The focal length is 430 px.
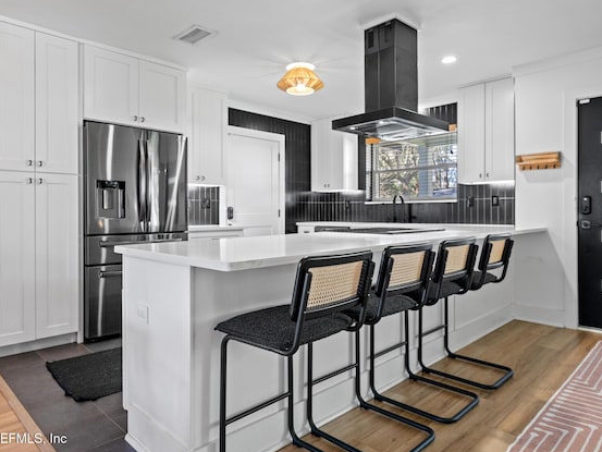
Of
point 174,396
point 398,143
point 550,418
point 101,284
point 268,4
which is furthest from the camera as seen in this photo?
point 398,143

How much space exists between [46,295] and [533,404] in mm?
3420

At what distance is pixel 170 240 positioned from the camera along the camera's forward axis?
394 cm

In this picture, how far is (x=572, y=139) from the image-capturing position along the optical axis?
13.0 ft

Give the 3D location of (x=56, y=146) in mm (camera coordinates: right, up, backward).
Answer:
(-1929, 625, -3361)

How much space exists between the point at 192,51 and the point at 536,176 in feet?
11.3

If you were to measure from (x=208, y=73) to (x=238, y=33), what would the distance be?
106cm

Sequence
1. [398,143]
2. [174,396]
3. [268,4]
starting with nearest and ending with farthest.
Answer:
[174,396], [268,4], [398,143]

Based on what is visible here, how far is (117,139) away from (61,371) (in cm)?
187

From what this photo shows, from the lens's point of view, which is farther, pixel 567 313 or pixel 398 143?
pixel 398 143

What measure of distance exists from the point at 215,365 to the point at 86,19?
9.14ft

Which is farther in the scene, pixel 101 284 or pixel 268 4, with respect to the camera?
pixel 101 284

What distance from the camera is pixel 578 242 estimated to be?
397 centimetres

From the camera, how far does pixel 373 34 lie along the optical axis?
327cm

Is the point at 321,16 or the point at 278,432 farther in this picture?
the point at 321,16

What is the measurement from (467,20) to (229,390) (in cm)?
301

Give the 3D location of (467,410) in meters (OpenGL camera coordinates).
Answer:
(0.89, -0.98, -2.30)

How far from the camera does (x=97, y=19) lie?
3141mm

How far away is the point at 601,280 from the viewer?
386 cm

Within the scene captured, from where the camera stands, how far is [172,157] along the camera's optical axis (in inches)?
157

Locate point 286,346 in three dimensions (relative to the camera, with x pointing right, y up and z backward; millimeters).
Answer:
(-50, -428, -1522)

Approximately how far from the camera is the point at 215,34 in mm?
3444

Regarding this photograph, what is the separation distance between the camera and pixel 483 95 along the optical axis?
4.66 metres
